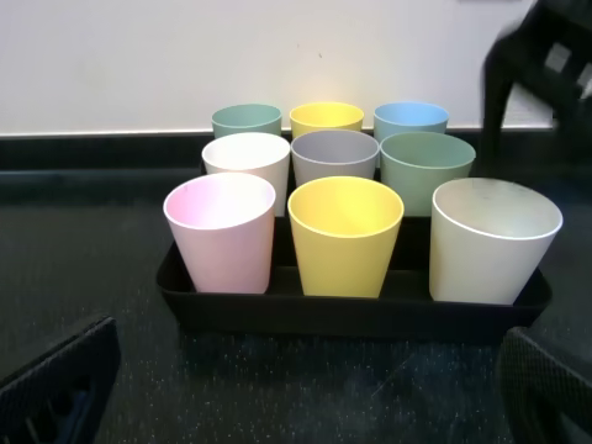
Q: How long would a straight line from the tray at (347,313) to the surface at (202,91) be (cm)? Answer in JSON.
A: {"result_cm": 33.1}
Q: What is the distance between the camera and the tray at (347,313) (cm)? Answer in JSON.
A: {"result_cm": 26.4}
Q: please estimate depth for the surface at (246,40)
Report lengths in cm. Answer in JSON.
A: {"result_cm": 43.9}
Q: What's the depth of the surface at (490,68) in this frame (cm)? Answer in JSON.
A: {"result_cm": 20.1}
Q: Can you tell how far the surface at (202,91) is from the camera (cm)? Answer in JSON.
A: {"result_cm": 47.1}
Q: is the surface at (47,254) closer than 18 centimeters to the camera
Answer in JSON.
A: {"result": false}
Q: how far is the surface at (490,68) from the surface at (54,164) in real life
Report lengths in cm. Answer in JSON.
A: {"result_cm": 51.6}
Q: Compared with the surface at (36,132), is the surface at (472,201) closer to the camera? Answer in JSON.
A: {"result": true}
